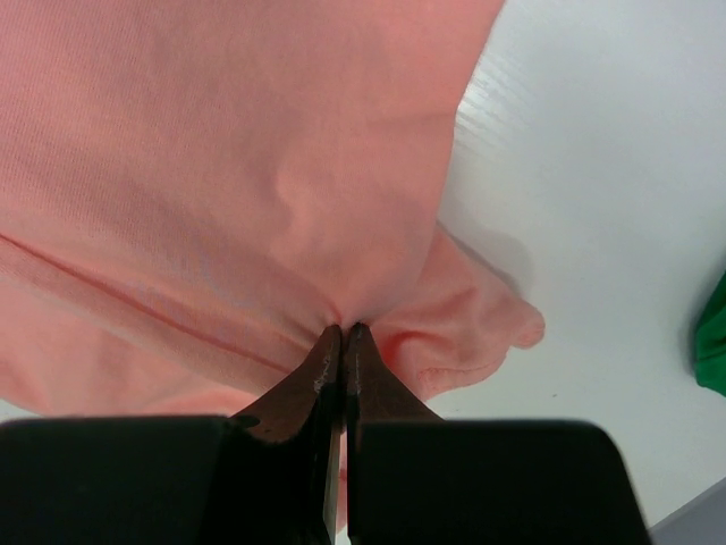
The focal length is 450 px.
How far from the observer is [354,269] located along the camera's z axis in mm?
150

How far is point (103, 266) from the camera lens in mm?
142

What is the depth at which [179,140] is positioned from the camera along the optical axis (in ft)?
0.439

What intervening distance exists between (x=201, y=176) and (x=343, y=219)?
0.151ft

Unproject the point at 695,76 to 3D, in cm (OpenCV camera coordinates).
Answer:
(10.9, -6.6, 14.6)

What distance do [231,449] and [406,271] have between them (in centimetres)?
12.3

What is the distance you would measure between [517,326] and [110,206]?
153 millimetres

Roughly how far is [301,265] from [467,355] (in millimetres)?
76

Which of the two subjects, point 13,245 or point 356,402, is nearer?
point 356,402

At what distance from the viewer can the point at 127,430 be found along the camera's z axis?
3.4 cm

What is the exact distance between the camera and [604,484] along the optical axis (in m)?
0.031

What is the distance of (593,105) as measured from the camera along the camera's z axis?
0.149 m

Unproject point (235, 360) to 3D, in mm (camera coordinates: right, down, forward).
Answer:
(-46, 30, 159)

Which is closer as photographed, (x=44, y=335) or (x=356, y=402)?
(x=356, y=402)

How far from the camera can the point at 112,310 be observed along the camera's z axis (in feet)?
0.495

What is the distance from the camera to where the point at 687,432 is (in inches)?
9.47

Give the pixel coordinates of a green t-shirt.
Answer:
[714,342]
